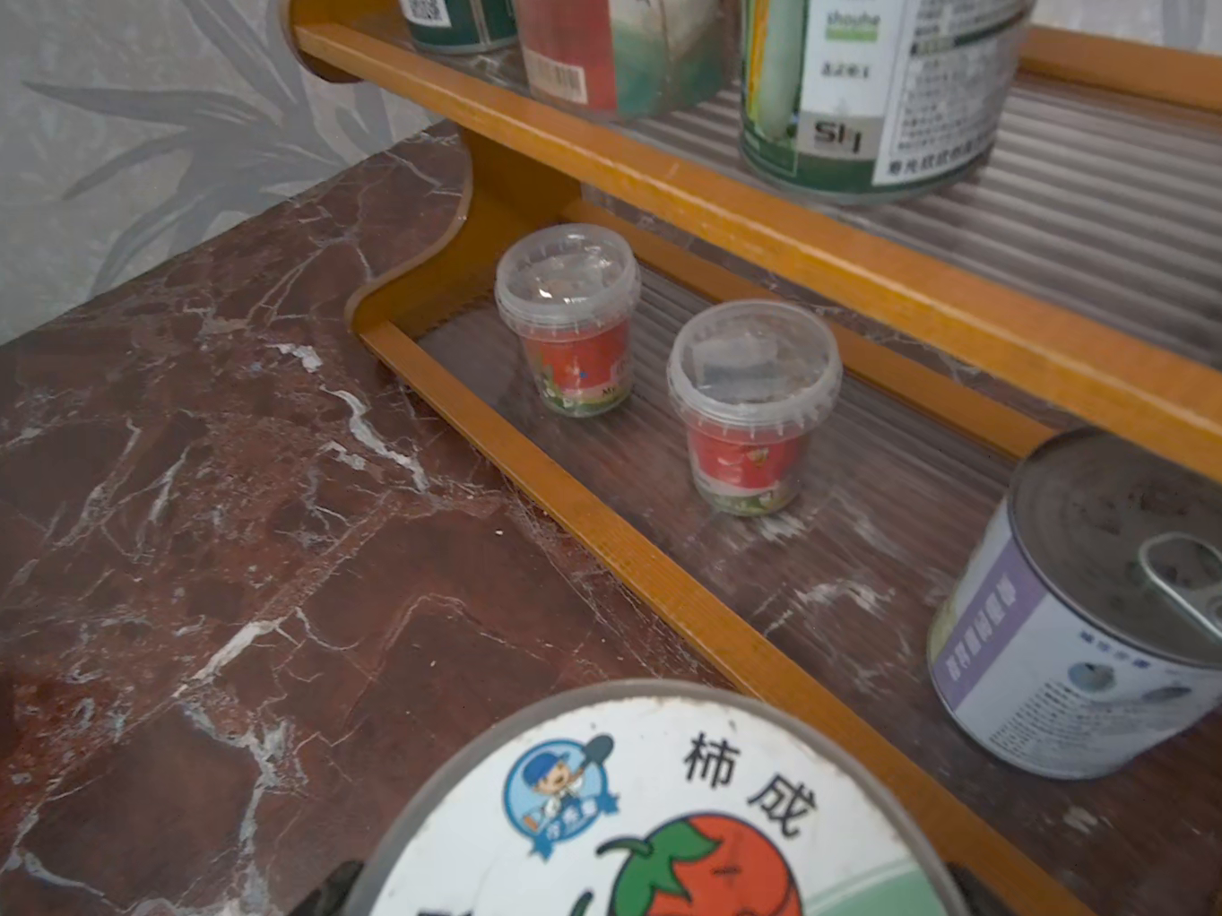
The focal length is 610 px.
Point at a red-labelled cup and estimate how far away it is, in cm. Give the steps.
Pixel: (758, 371)
Edge pixels: (685, 424), (839, 384)
Apparent size = √((839 − 685)² + (424 − 384)²) = 159 px
Physical size ≈ 6.1 cm
Depth = focal length × physical size ÷ apparent size = 610 × 6.1 ÷ 159 = 23.4 cm
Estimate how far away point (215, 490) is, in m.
0.35
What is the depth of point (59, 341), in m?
0.46
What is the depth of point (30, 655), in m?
0.30
